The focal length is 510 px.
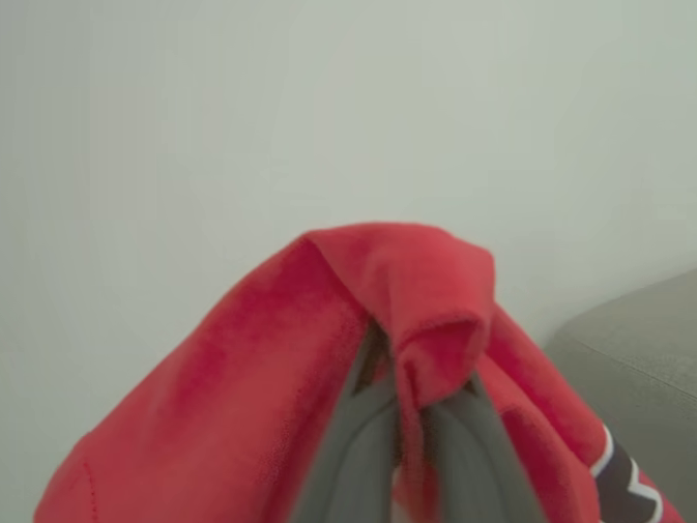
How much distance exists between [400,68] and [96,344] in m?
0.38

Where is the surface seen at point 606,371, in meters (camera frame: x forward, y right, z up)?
(0.571, 0.308, -0.133)

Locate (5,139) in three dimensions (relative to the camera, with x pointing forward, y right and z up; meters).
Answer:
(0.399, -0.251, 0.091)

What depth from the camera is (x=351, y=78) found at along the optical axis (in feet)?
1.61

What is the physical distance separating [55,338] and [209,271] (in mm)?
133

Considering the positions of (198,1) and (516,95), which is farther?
(516,95)

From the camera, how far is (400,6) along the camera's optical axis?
48.9 centimetres

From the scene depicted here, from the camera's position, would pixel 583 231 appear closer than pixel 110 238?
No

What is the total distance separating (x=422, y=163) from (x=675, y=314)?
0.38 metres

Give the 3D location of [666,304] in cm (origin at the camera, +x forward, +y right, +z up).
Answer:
(62.0, 42.1, -5.9)

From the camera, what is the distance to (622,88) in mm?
648

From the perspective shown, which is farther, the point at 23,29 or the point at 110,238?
the point at 110,238

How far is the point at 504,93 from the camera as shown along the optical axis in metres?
0.57

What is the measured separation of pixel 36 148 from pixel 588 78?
60.6 centimetres

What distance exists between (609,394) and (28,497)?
0.59 metres

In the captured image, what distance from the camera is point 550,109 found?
605mm

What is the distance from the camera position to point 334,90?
0.49 metres

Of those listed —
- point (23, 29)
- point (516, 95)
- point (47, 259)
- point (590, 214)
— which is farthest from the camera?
point (590, 214)

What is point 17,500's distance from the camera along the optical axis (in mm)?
479

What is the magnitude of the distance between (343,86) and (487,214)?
242 millimetres

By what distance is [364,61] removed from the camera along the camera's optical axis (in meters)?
0.49

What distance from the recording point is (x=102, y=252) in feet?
1.48

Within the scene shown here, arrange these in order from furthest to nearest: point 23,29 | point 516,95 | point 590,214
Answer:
point 590,214
point 516,95
point 23,29
